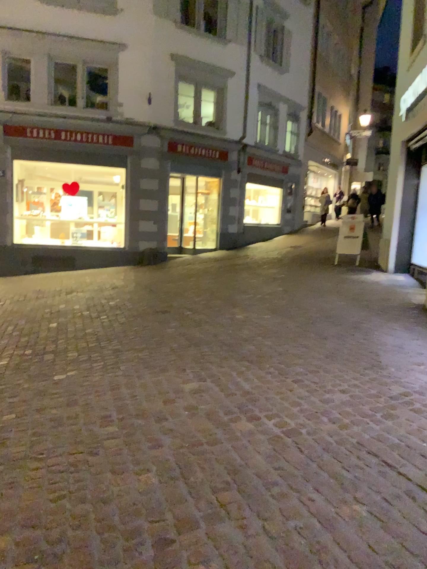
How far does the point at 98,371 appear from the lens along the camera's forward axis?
13.1 feet

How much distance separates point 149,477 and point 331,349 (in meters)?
2.39

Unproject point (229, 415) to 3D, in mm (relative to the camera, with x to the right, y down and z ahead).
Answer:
(103, 863, 2959)

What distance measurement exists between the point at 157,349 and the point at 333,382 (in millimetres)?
1775

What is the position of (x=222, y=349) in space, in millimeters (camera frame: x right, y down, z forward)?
(91, 658, 4387)

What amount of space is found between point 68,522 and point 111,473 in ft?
1.27

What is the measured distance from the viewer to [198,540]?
6.05 feet

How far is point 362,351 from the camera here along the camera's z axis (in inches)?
163

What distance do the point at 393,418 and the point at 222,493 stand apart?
1.22m

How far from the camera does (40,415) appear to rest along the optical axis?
3.18m

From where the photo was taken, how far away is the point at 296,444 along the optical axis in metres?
2.53

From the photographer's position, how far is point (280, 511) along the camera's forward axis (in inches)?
78.0

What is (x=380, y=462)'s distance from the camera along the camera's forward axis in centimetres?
231

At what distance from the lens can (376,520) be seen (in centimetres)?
189

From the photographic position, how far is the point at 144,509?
2.07 metres

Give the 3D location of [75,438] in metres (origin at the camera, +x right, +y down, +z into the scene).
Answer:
(-0.82, 0.95, 2.82)

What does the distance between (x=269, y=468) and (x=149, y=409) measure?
1092mm
